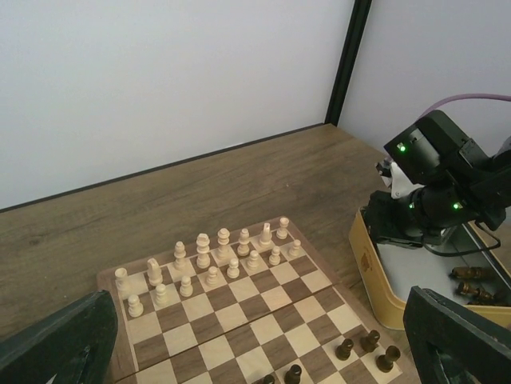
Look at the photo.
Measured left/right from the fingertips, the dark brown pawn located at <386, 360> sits 5 in to the right.
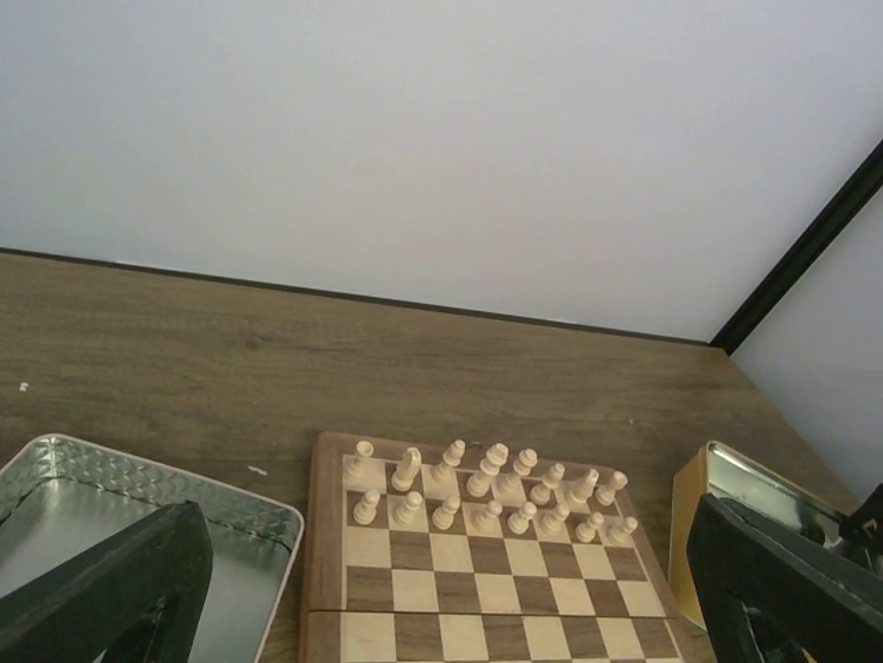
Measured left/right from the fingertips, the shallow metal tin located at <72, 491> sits 10 in to the left.
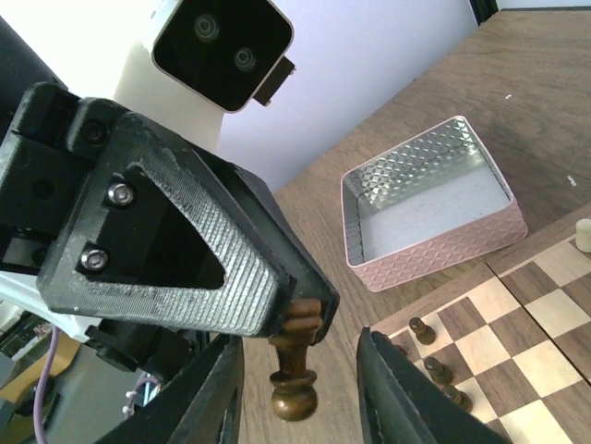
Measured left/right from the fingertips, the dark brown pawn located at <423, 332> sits 4 in to the right.
